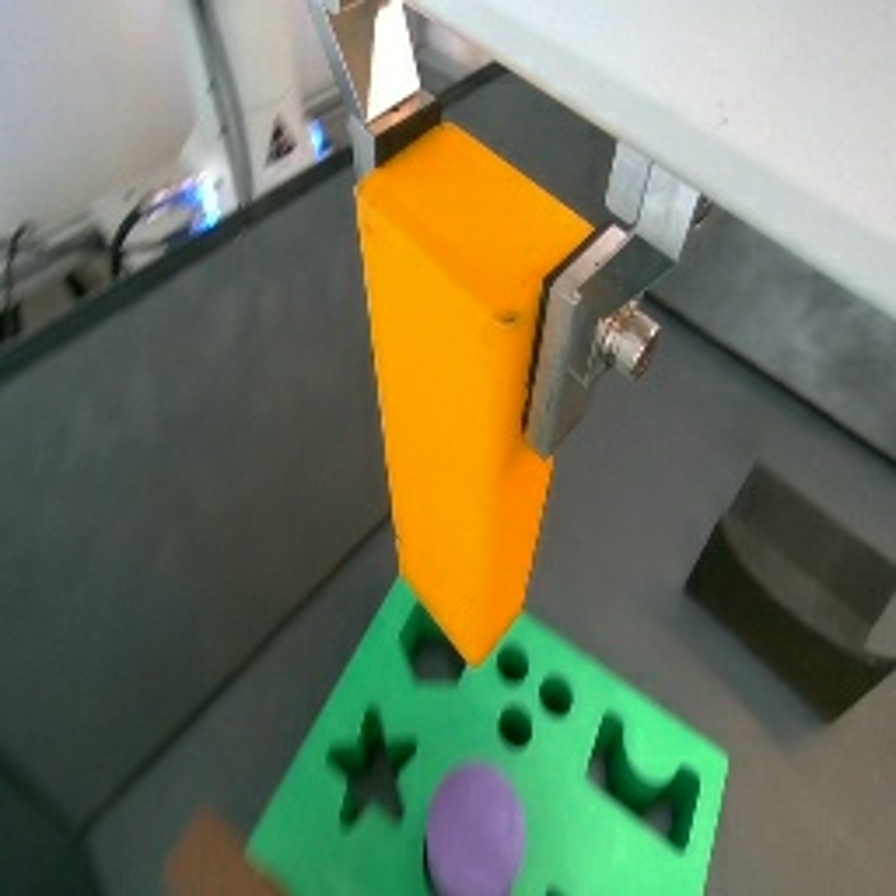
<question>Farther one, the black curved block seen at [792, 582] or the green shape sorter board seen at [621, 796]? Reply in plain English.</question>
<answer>Comparing how far the black curved block seen at [792, 582] and the green shape sorter board seen at [621, 796] are from the camera, the farther is the black curved block.</answer>
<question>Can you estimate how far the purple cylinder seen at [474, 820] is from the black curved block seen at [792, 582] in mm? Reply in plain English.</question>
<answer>A straight line from the black curved block seen at [792, 582] to the purple cylinder seen at [474, 820] would be 325 millimetres long.</answer>
